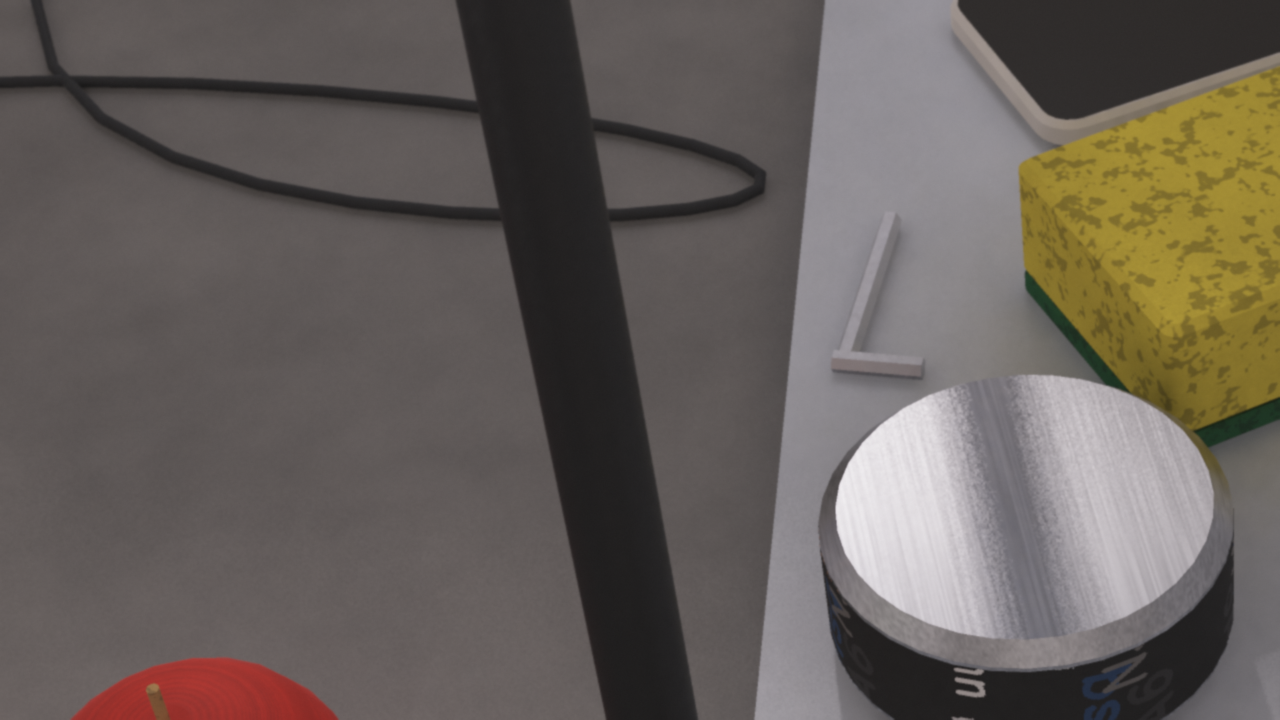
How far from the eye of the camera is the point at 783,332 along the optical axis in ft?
2.362

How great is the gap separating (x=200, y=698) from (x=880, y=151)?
0.263 metres

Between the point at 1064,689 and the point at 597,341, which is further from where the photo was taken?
the point at 1064,689

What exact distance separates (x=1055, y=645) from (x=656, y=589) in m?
0.141

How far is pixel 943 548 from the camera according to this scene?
1.945 feet

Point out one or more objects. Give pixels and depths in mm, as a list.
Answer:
- can [1029, 556]: 588 mm

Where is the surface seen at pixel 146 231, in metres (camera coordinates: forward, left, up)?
(0.785, 0.132, 0.034)

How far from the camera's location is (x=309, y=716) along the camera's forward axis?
0.572m

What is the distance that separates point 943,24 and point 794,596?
21.3 cm

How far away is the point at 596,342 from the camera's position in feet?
1.376

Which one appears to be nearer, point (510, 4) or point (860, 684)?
point (510, 4)

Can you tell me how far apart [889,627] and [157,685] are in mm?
144

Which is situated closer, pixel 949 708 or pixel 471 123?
pixel 949 708

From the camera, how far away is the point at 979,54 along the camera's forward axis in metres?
0.767

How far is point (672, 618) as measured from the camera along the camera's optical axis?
0.462m

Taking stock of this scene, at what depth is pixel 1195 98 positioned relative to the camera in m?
0.686

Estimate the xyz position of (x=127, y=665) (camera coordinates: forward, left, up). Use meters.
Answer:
(0.664, 0.116, -0.069)

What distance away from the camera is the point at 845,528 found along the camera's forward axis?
601mm
